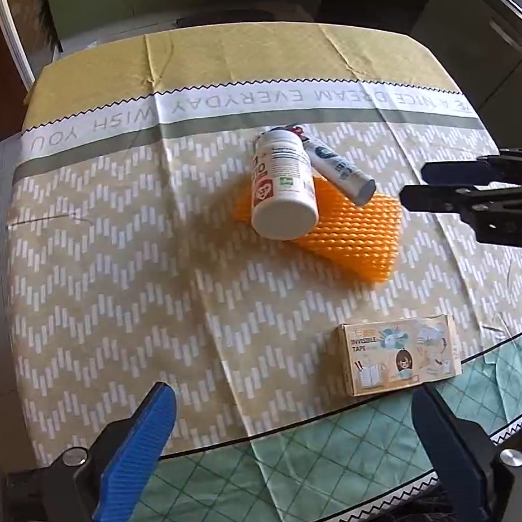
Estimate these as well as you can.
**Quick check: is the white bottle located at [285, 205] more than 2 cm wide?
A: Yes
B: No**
A: Yes

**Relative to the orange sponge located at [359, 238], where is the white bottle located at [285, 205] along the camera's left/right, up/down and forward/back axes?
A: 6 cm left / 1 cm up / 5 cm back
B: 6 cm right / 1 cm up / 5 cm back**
A: 6 cm left / 1 cm up / 5 cm back

